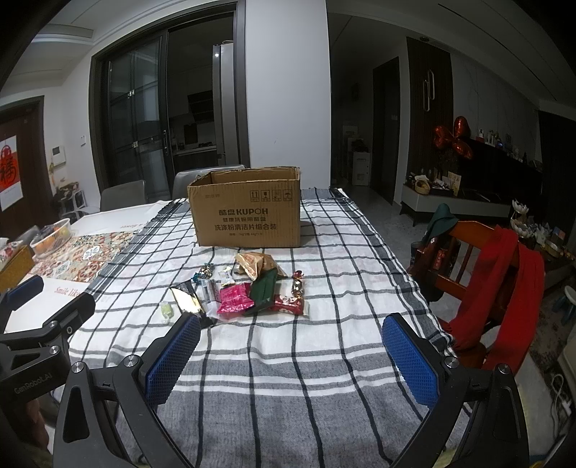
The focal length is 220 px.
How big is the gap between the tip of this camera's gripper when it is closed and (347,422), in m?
0.162

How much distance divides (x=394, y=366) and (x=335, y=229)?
1.236 ft

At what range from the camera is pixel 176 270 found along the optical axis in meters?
0.415

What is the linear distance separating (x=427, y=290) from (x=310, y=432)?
1.779 ft

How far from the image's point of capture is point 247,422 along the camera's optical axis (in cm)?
17.7

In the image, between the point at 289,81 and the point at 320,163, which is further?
the point at 320,163

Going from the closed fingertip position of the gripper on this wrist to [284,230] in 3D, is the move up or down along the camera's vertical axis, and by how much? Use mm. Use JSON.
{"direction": "up", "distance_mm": 73}

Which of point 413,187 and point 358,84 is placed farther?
point 358,84

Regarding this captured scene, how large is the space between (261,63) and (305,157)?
786 mm

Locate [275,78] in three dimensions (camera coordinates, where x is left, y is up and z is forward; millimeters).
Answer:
(106, 1166, 1196)

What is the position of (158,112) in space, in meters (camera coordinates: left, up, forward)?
(1.089, 1.112, 1.320)

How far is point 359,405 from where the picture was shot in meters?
0.188

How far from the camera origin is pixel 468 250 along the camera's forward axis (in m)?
0.454

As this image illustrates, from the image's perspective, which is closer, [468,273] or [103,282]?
[103,282]

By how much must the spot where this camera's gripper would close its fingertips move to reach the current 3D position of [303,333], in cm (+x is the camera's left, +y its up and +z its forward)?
(-1.5, -7.9, 15.7)

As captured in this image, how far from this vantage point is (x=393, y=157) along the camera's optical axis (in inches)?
102.26

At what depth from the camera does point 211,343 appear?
10.53 inches

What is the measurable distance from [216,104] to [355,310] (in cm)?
186.8

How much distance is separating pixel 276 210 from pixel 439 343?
0.366m

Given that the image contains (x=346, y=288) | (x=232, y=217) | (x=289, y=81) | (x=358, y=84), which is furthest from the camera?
(x=358, y=84)

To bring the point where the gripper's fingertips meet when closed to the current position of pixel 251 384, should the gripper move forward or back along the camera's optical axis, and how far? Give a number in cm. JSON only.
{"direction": "forward", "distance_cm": 8.9}

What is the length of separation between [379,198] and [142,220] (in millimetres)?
3021

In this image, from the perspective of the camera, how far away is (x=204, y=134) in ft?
10.958

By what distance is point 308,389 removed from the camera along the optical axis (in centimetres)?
21.3

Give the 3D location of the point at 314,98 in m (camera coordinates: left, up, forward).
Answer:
(-0.163, 1.042, 1.283)

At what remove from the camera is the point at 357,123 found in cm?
322.1

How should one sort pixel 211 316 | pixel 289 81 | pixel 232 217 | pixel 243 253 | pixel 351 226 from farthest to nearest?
pixel 289 81 → pixel 351 226 → pixel 232 217 → pixel 243 253 → pixel 211 316
